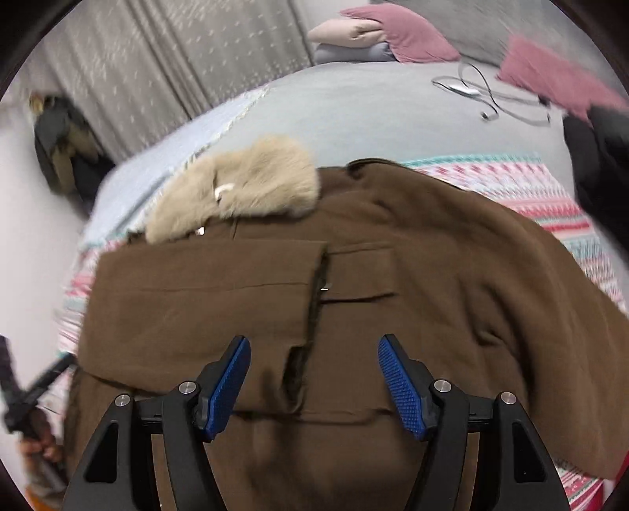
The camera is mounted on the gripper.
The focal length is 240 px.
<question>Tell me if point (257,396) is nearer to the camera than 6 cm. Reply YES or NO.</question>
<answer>NO</answer>
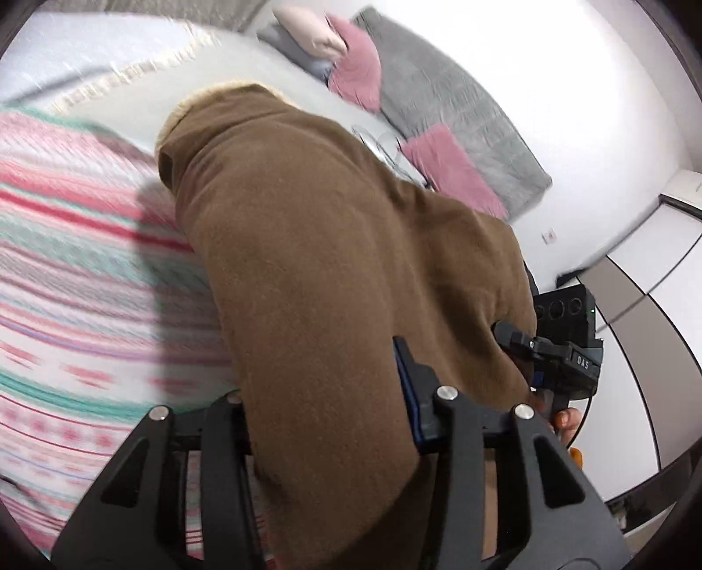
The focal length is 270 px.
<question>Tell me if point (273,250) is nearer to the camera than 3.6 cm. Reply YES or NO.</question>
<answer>NO</answer>
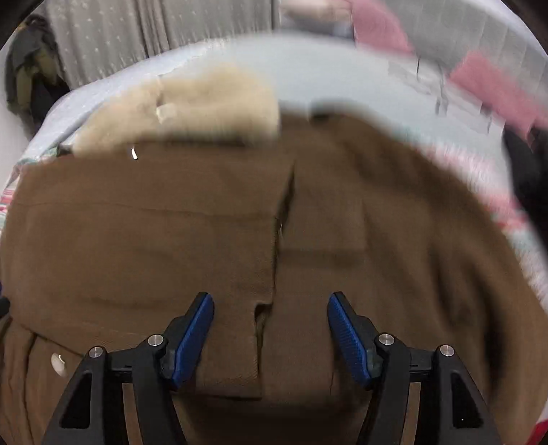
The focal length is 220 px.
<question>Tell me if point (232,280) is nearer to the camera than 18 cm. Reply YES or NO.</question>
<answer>YES</answer>
